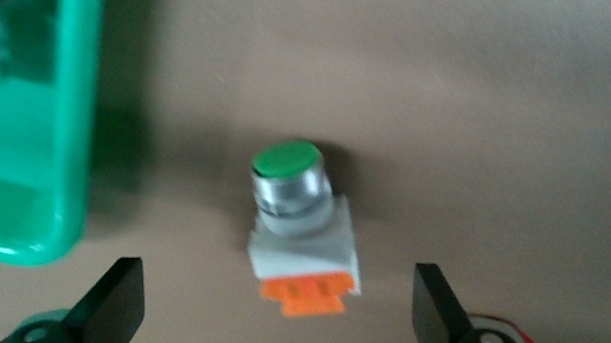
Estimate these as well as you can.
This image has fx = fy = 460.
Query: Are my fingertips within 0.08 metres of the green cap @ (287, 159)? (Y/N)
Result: Y.
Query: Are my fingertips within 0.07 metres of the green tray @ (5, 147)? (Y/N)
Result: N.
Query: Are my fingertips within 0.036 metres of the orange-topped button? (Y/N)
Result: Y.
